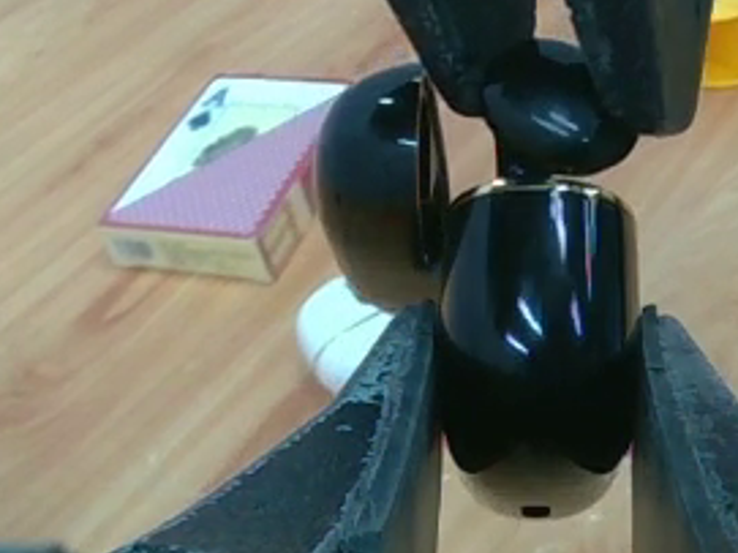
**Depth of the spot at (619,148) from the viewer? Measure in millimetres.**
Looks like 131mm.

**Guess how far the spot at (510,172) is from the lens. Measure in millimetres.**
Looks like 137mm.

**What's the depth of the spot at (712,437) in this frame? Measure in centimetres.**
The camera is 10.1cm from the spot at (712,437).

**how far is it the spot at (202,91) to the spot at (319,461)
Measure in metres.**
I get 0.432m.

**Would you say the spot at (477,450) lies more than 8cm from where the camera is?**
Yes

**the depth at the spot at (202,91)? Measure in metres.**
0.516m or so.

